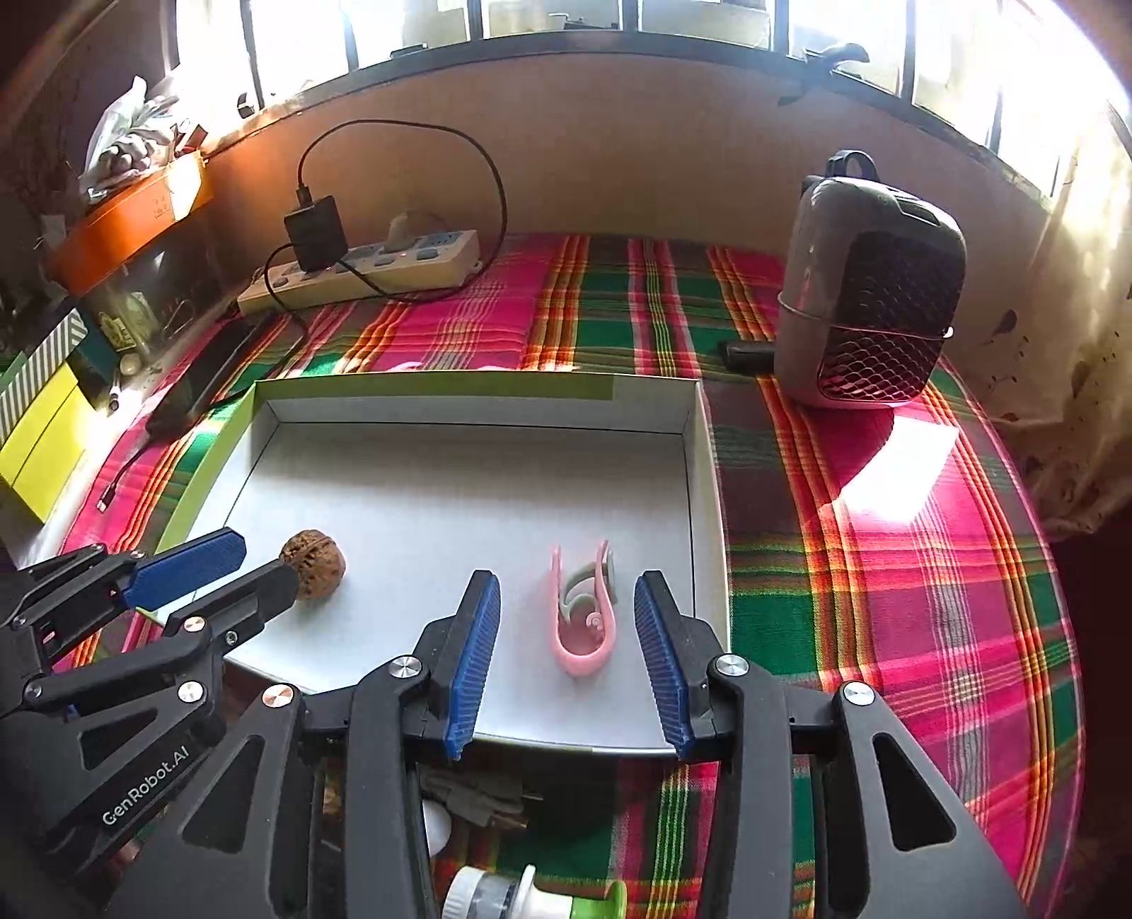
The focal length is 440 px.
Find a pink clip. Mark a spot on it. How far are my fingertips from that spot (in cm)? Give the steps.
Where the fingertips would meet: pixel (566, 594), depth ≈ 12.9 cm
Pink clip: pixel (584, 630), depth ≈ 13.8 cm
Ahead = object depth - fingertip depth = 13.8 - 12.9 = 0.9 cm
Right of the fingertips ≈ 0.6 cm
Down from the fingertips ≈ 1.5 cm
Total distance = √(ahead² + right² + down²) = √(0.9² + 0.6² + 1.5²) = 1.8 cm
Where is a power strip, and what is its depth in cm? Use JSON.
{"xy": [442, 259], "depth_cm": 30.8}
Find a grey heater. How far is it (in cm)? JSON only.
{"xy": [874, 263], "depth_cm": 14.4}
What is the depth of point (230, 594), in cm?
10.0
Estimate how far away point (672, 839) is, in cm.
10.2
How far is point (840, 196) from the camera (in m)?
0.136
